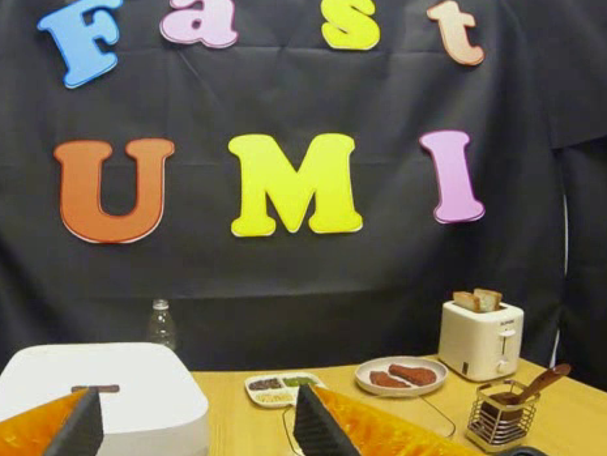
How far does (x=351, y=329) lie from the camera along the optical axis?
3.504 ft

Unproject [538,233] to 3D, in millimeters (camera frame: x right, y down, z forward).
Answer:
(718, 23, 1116)

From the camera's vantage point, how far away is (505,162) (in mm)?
1132

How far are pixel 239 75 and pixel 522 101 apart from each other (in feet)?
2.875

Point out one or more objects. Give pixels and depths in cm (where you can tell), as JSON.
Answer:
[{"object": "toaster", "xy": [479, 339], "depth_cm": 75.8}, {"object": "plate", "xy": [400, 375], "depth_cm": 82.4}, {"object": "closed white rice cooker", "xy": [110, 427]}, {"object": "wire chopstick holder", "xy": [499, 414]}, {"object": "divided dish", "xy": [280, 384], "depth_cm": 80.2}]

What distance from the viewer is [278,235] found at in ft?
3.433

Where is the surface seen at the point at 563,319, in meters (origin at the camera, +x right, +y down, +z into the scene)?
(0.825, 0.316, 1.082)

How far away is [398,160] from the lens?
1114mm

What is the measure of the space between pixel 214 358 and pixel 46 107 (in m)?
0.885

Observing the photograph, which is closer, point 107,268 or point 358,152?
point 107,268

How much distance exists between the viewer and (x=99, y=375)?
0.404 m

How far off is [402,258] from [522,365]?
1.475 feet

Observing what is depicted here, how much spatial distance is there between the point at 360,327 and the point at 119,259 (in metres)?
0.653

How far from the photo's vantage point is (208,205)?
1008mm

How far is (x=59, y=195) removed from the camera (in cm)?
92.0

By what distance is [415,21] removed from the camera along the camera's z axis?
113.0 centimetres

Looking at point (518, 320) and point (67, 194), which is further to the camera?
point (67, 194)

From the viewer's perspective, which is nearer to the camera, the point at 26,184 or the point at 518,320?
the point at 518,320
